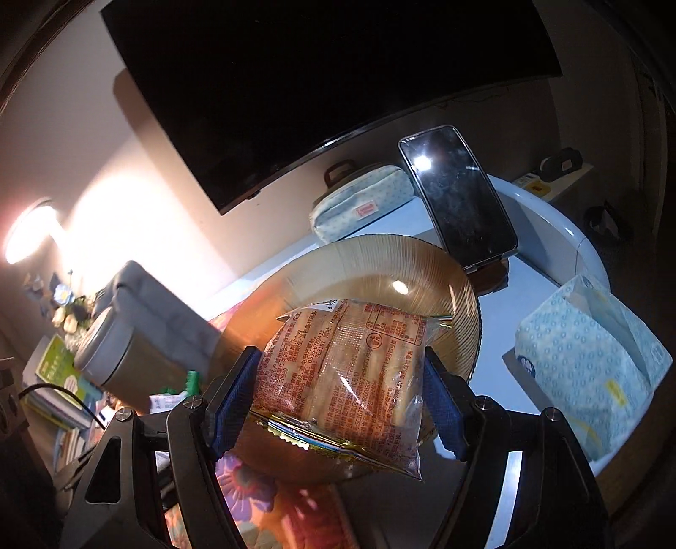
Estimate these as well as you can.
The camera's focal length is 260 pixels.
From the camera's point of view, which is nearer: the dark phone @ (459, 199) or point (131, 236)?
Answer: the dark phone @ (459, 199)
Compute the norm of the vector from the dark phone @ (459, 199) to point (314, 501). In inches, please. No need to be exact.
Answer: 12 in
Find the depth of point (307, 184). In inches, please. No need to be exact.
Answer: 19 in
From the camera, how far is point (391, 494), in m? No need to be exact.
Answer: 0.14 m
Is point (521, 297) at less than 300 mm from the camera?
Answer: yes
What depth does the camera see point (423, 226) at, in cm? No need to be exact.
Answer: 37 cm
